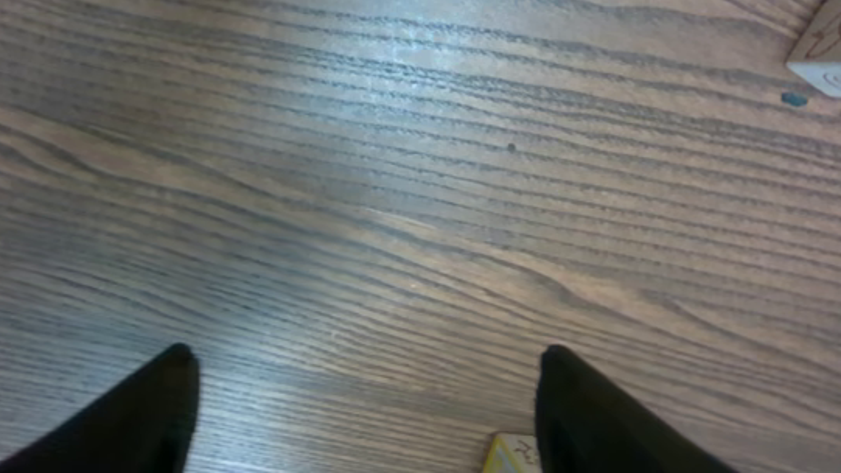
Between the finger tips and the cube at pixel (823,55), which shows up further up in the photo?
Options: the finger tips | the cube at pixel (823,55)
the cube at pixel (823,55)

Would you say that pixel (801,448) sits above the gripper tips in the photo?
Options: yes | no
no

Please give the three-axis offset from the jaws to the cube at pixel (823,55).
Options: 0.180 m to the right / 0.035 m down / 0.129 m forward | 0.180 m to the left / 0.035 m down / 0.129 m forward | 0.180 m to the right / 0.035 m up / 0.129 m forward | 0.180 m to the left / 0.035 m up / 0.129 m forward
0.180 m to the right / 0.035 m up / 0.129 m forward

